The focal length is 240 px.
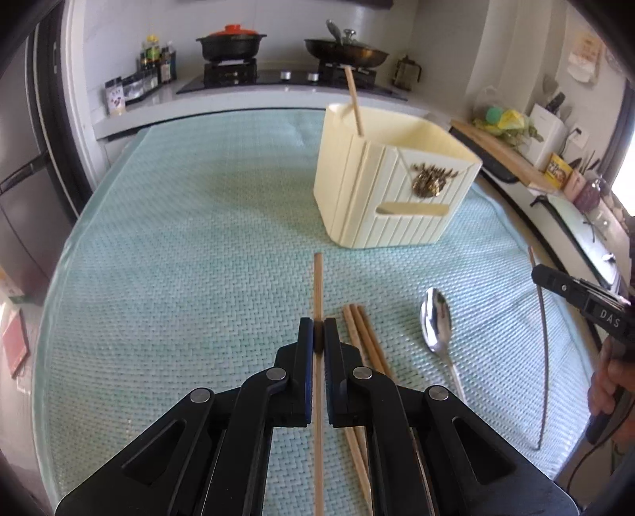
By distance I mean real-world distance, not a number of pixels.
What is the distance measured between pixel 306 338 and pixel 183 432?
62mm

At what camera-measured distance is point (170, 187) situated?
300 millimetres

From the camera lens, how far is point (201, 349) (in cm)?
17.6

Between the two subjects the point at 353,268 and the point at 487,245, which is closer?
the point at 353,268

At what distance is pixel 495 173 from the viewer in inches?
17.50

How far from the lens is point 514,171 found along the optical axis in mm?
402

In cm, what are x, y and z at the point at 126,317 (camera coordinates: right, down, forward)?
(-17.9, 5.2, 17.7)

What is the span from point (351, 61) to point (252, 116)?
44.1cm

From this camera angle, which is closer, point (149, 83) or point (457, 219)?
point (457, 219)

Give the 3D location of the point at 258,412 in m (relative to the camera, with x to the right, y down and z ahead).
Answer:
(-0.016, 0.041, 0.057)

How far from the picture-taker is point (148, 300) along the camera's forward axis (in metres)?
0.19

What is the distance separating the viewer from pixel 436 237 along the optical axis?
0.901 ft

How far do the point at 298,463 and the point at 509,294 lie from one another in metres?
0.32

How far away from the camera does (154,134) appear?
16.51 inches

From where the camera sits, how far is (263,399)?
6.3 cm

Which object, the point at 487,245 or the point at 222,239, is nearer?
the point at 222,239

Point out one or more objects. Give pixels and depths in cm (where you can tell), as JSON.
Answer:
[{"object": "cream utensil holder", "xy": [392, 190], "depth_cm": 20.4}, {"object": "woven mat", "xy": [178, 258], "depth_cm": 22.8}, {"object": "wooden chopstick", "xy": [318, 278]}]

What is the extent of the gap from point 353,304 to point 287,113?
1.714 ft
